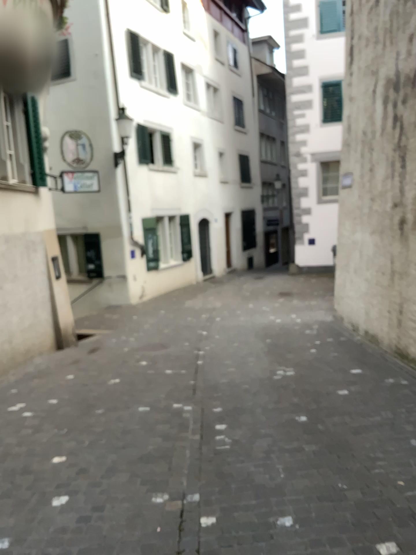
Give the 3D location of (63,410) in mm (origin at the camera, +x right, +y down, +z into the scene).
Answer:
(-1420, 1361, 4594)

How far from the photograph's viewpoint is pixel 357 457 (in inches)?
123

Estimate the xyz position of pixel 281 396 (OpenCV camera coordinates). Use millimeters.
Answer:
(733, 1231, 4586)

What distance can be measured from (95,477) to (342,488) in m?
1.59

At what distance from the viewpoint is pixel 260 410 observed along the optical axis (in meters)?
4.28

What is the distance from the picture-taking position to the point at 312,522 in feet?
7.89

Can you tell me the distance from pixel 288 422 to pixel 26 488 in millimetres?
2049

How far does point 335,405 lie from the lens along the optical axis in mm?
4211

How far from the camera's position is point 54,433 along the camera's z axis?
3.95 metres

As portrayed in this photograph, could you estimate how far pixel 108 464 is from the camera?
3311 millimetres

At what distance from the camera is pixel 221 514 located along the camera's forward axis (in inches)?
101

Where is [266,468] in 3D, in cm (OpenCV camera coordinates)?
(39, 130, 309)

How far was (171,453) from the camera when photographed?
346 cm

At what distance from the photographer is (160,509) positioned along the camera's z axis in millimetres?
2672
